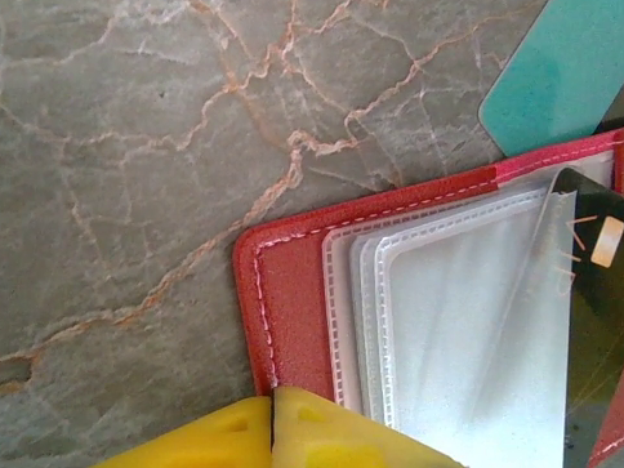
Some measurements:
Who's farther from the camera here, the spot at 591,393 or the spot at 23,383?
Answer:
spot at 591,393
What distance is there between the spot at 206,39 and the spot at 401,352 in centimeters? Digits only.
Answer:
6.6
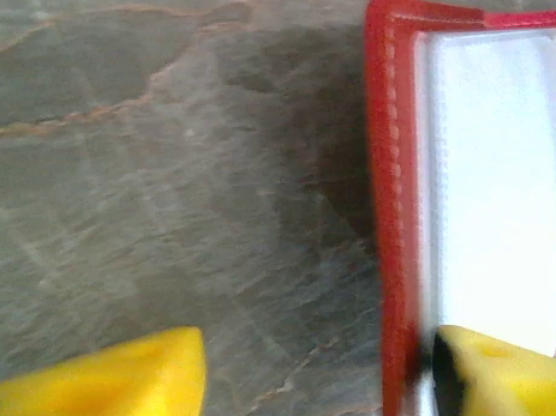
Who's farther from the camera here, the spot at 465,392 or the spot at 320,329?
Answer:
spot at 320,329
What distance is there between the spot at 465,392 and the spot at 320,329 in centimeters? Digits only.
Answer:
4.9
